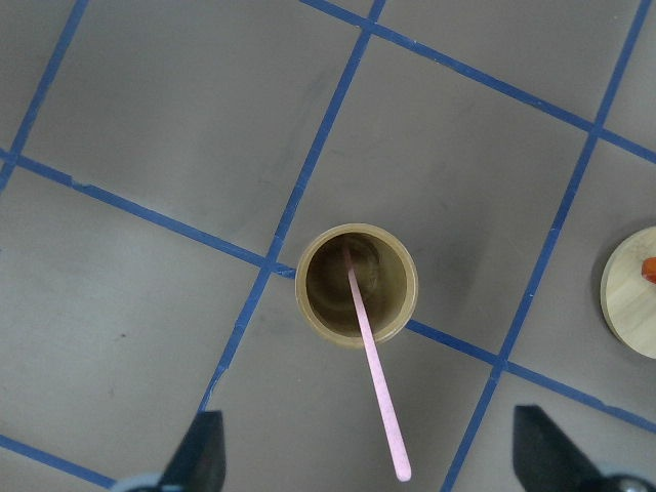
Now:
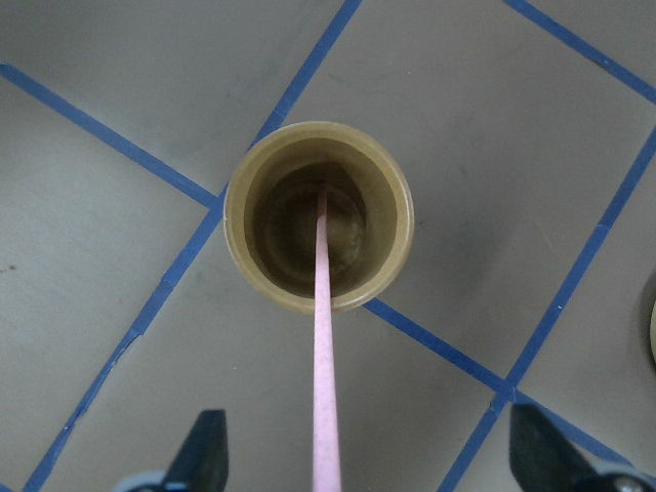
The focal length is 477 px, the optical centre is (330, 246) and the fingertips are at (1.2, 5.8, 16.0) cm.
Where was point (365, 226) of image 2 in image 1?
[378, 262]
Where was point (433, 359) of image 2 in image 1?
[442, 349]
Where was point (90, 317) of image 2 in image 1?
[186, 361]
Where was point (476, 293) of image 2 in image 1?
[468, 296]
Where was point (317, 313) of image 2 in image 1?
[367, 349]
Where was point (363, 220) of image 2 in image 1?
[376, 259]
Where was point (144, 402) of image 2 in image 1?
[237, 416]
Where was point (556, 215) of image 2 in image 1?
[518, 227]
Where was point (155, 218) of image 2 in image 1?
[221, 281]
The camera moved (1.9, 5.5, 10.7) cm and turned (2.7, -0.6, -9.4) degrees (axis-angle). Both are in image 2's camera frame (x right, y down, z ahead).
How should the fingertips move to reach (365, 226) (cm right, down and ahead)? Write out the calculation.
Match in image 1: (378, 262)
Lens distortion: small
Without the rotation = (378, 262) rotated by (-2.7, 0.6, 9.4) degrees = (378, 293)
Parallax in y = 293 - 226 = 67 px
Pixels from centre = 293 - 246 = 47 px
Depth = (focal length * move down - pixels from centre * move ahead) / parallax = (477 * 5.5 - 47 * 10.7) / 67 = (2623.5 - 502.9) / 67 = 2120.6 / 67 = 31.7 cm
Right of the camera = (x - centre x) * depth / focal length = (365 - 330) * 31.7 / 477 = 2.3 cm
Down from the camera = (y - centre y) * depth / focal length = (226 - 246) * 31.7 / 477 = -1.3 cm
From the fingertips = (right, down, depth) - fingertips = (2.3, -1.3, 31.7) - (1.2, 5.8, 16.0) = (1.1, -7.1, 15.7) cm
Between the fingers? no
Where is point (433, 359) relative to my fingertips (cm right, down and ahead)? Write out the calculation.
Match in image 1: (442, 349)
Lens distortion: small
Without the rotation = (442, 349) rotated by (-2.7, 0.6, 9.4) degrees = (428, 391)
Parallax in y = 391 - 359 = 32 px
Pixels from centre = 391 - 246 = 145 px
Depth = (focal length * move down - pixels from centre * move ahead) / parallax = (477 * 5.5 - 145 * 10.7) / 32 = (2623.5 - 1551.5) / 32 = 1072 / 32 = 33.5 cm
Right of the camera = (x - centre x) * depth / focal length = (433 - 330) * 33.5 / 477 = 7.2 cm
Down from the camera = (y - centre y) * depth / focal length = (359 - 246) * 33.5 / 477 = 7.9 cm
From the fingertips = (right, down, depth) - fingertips = (7.2, 7.9, 33.5) - (1.2, 5.8, 16.0) = (6.0, 2.1, 17.5) cm
Between the fingers? no
